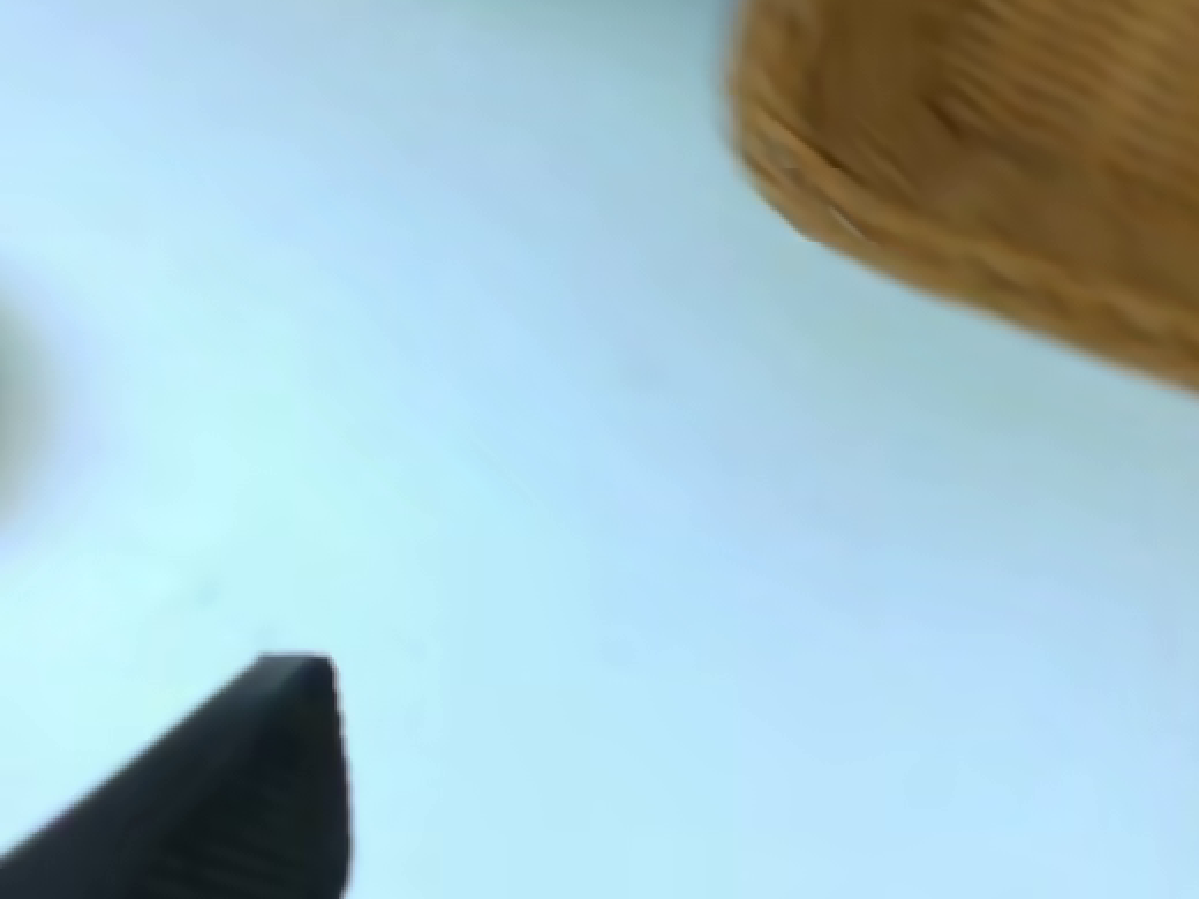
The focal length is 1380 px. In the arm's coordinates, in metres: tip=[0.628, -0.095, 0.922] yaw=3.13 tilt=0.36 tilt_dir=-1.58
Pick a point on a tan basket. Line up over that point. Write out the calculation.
Tan basket: pixel (1114, 70)
Spot straight below the gripper: (755, 466)
Gap right in the picture ≈ 0.078 m
Gap up in the picture ≈ 0.087 m
Picture right, in the arm's axes = (cos(yaw), sin(yaw)) = (cos(3.13), sin(3.13)) = (-1.000, 0.012)
Picture up, in the arm's axes = (-sin(yaw), cos(yaw)) = (-0.012, -1.000)
Move = gap right × picture right + gap up × picture up = 0.078 × (-1.000, 0.012) + 0.087 × (-0.012, -1.000) = (-0.079, -0.086) m
Target = tip + move = (0.628, -0.095) + (-0.079, -0.086) = (0.549, -0.181) m
Distance to move = √((-0.079)² + (-0.086)²) = 0.117 m
Lined up before moving (within 0.02 m)? 0.117 ≥ 0.02, so no
